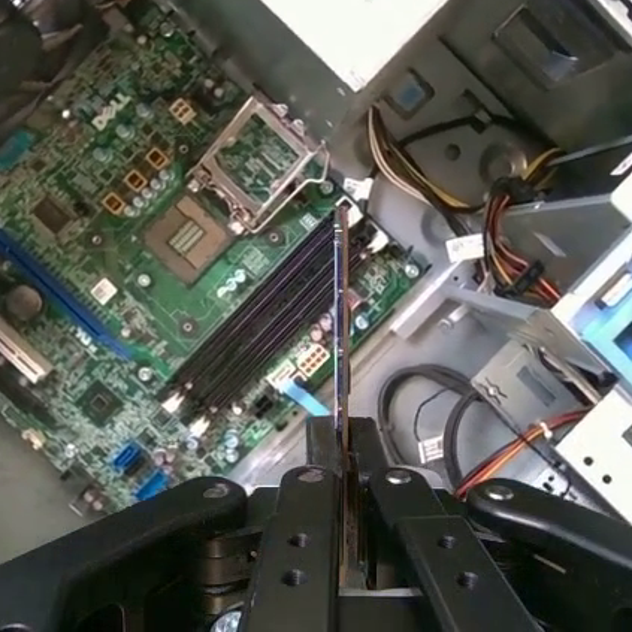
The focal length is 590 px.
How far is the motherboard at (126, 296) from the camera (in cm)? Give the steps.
Real span ≈ 24.7 cm
Edges: (4, 417), (299, 127)
Span in pixels = sqrt((299 - 4)^2 + (417 - 127)^2) = 414 px
Distance from the camera = focal length * real span / span in pixels = 590 * 24.7 / 414 = 35.2 cm
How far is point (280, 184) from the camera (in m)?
0.336
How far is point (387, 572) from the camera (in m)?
0.100
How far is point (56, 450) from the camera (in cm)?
35.9
